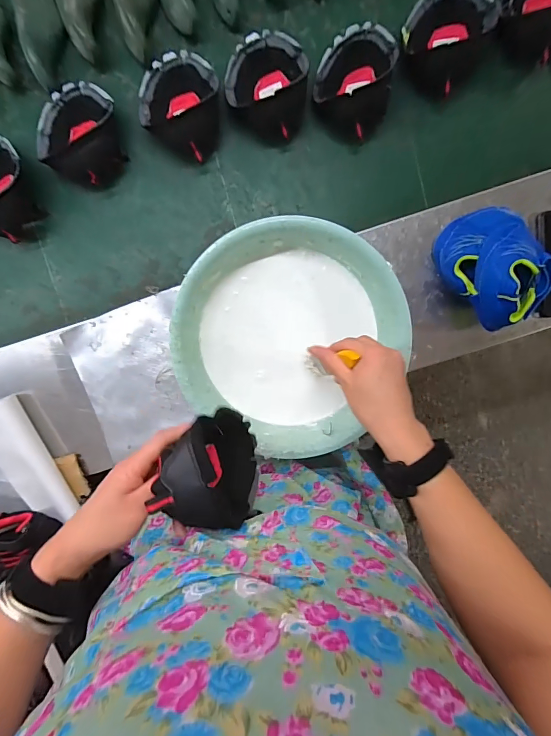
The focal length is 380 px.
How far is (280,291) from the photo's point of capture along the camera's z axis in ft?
1.79

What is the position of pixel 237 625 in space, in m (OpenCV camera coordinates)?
(-0.019, 0.130, 0.191)

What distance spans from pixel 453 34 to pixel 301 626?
74.0 centimetres

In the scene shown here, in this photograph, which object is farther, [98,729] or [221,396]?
[221,396]

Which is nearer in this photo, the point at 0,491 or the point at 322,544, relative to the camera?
the point at 322,544

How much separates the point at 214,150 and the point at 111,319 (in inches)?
12.24

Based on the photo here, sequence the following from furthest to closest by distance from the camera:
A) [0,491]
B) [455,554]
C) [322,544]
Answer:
[0,491], [455,554], [322,544]

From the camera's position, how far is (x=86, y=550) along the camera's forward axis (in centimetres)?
31.3

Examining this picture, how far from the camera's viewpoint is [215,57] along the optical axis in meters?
0.56

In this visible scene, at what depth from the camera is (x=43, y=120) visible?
0.56 metres

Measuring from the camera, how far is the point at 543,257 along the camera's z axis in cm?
49.0

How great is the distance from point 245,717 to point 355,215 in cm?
62.2

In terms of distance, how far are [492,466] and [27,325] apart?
4.972ft

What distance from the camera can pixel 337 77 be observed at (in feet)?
1.87

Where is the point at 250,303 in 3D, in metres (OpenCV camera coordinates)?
(-0.037, -0.093, 0.545)

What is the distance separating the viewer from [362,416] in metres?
0.39

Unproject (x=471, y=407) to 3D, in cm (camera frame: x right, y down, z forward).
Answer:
(70.5, 14.4, 136.5)

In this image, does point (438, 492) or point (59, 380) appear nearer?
point (438, 492)

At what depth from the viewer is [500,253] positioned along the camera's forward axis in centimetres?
50.1

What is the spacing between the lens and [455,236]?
0.56 m

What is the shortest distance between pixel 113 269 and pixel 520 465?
1.52 meters

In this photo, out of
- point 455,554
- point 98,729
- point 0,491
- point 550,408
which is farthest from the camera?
point 550,408

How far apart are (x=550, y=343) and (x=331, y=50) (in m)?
1.25
